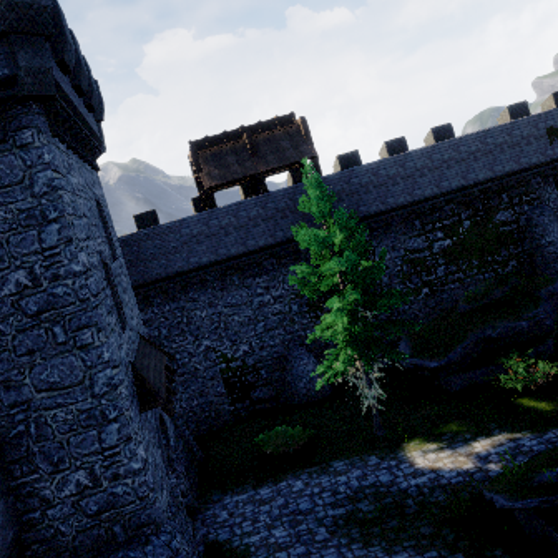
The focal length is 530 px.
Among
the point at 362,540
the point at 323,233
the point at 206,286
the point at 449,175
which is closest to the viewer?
the point at 362,540

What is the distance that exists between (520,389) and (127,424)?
14821 mm

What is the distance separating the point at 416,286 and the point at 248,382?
1010 cm

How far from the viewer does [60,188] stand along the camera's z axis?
39.7 ft

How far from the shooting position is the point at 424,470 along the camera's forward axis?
18551 millimetres

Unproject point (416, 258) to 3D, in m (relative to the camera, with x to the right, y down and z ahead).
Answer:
(6.98, -1.24, 29.07)

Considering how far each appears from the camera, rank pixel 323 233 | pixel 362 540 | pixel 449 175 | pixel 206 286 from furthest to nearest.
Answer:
pixel 449 175, pixel 206 286, pixel 323 233, pixel 362 540

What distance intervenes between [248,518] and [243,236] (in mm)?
12940

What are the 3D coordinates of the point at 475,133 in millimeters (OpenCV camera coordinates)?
(10051, -7693, 28598)

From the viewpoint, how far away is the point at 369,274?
2057cm

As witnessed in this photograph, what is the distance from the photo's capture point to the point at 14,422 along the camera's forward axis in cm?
1218

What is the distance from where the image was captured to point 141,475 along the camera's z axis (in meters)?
13.0

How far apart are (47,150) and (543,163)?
26268 mm

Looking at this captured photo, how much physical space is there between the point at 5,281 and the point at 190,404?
55.0 ft

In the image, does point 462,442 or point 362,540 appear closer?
point 362,540

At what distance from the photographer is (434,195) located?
2836 cm

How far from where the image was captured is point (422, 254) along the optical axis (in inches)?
1147

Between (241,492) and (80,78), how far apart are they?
15.5 meters

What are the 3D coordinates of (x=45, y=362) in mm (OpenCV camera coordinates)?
(-5542, 1961, 12194)

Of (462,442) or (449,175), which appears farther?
(449,175)

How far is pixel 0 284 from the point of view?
38.7 ft

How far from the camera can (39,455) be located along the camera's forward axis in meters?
12.4
